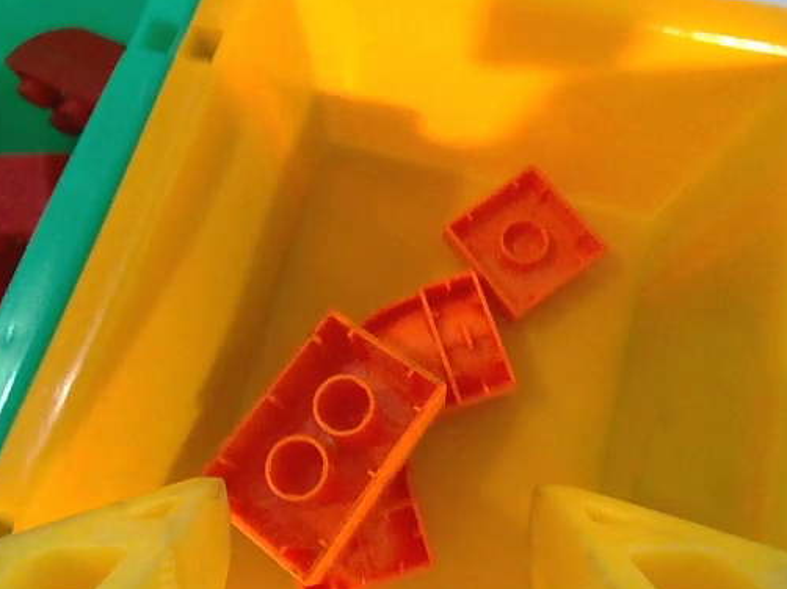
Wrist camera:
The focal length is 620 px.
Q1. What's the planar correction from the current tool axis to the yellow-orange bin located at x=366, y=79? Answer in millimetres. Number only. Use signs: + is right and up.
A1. [-4, 52]

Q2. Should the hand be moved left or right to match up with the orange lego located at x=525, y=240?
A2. right

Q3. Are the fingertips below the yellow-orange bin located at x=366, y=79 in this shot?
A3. yes

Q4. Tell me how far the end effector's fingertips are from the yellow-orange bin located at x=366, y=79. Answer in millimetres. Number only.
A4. 103

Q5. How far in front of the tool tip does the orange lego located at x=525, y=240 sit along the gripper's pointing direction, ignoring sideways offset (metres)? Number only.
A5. 0.087

